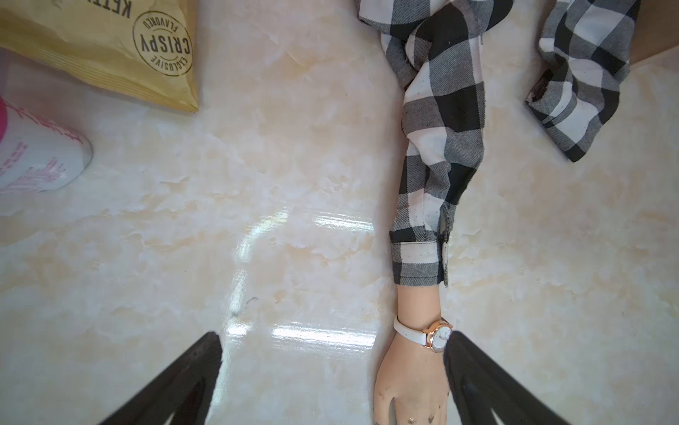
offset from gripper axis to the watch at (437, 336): 10.4cm right; 13.3cm down
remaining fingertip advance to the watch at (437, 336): 10.1cm
